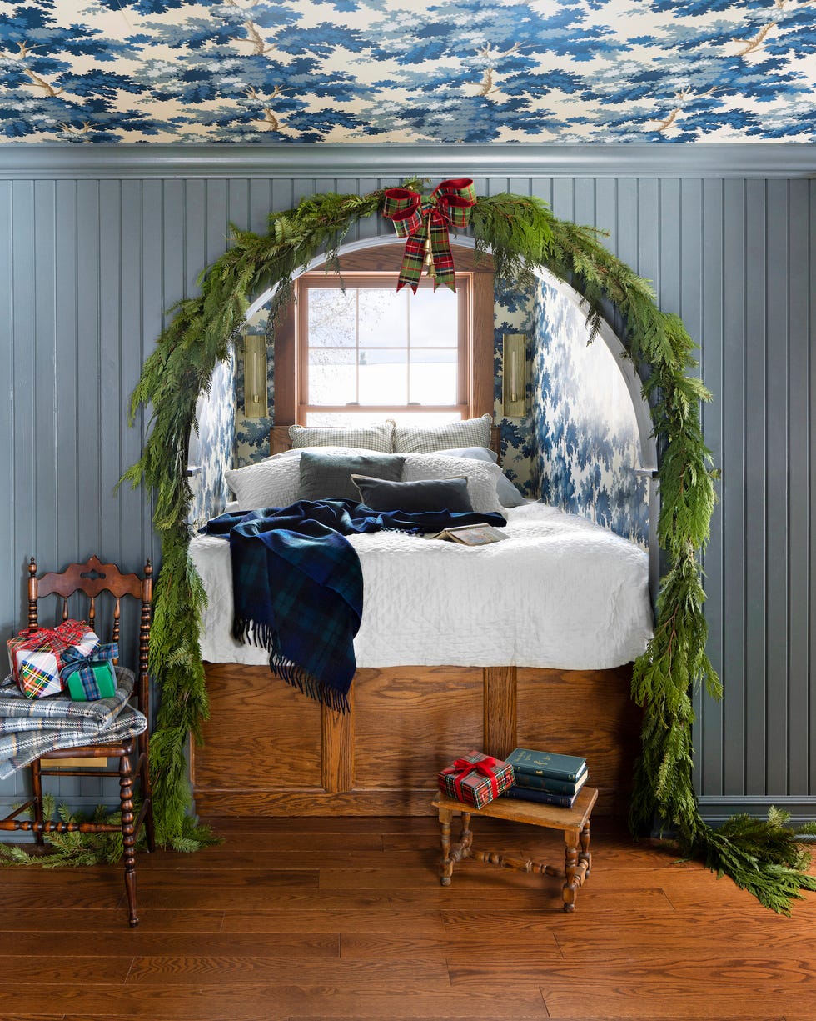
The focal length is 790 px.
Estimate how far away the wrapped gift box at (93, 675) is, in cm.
234.6
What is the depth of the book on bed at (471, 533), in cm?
295.7
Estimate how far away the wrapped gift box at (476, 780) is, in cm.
244.5
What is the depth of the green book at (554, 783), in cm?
243.8
